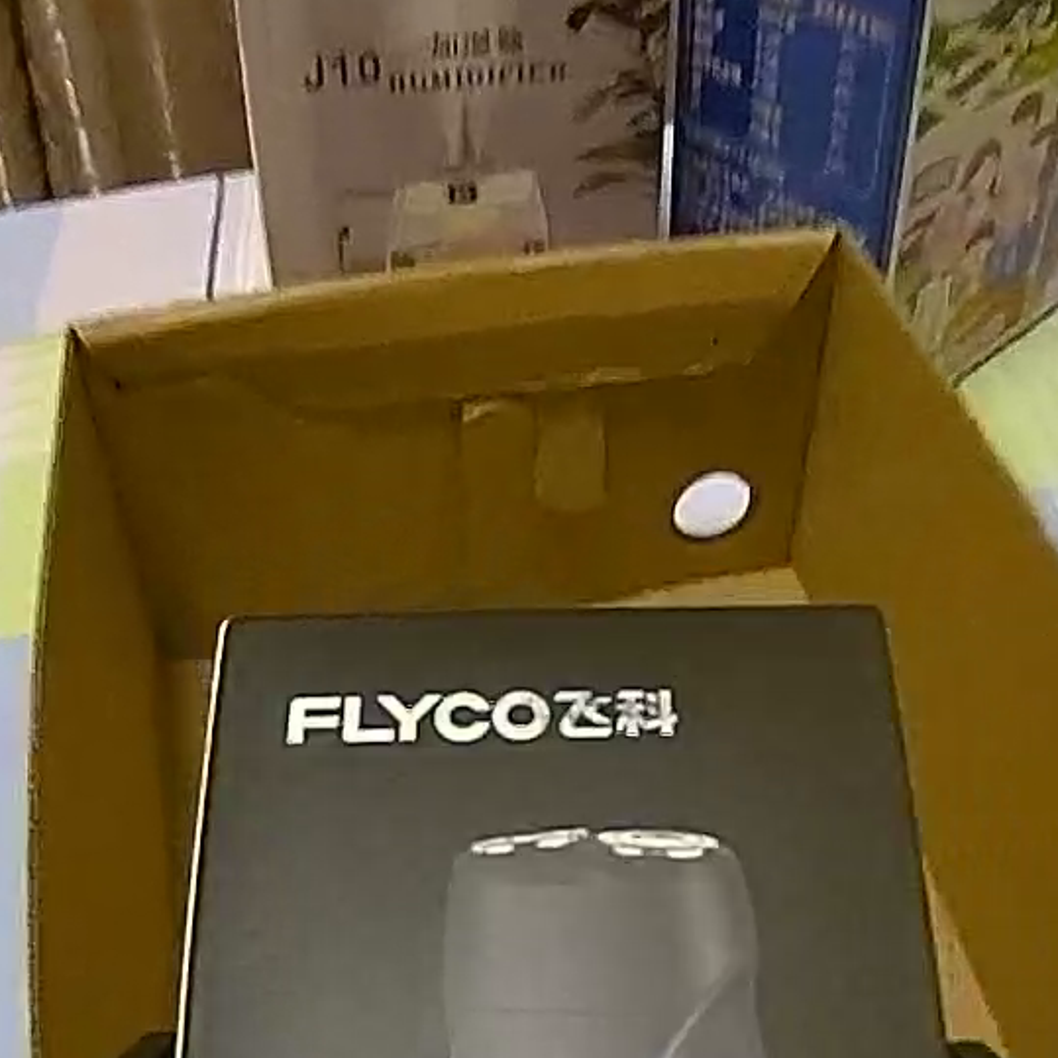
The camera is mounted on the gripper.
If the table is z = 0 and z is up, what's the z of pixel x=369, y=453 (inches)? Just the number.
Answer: 2.9
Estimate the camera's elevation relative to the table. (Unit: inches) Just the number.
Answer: 13.2
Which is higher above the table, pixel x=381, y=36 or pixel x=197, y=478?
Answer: pixel x=381, y=36
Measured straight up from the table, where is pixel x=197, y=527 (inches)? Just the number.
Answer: 2.2
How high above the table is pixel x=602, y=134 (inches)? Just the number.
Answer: 4.5
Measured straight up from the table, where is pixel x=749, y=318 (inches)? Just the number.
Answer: 4.2
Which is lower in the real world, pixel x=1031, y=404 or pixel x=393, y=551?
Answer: pixel x=1031, y=404
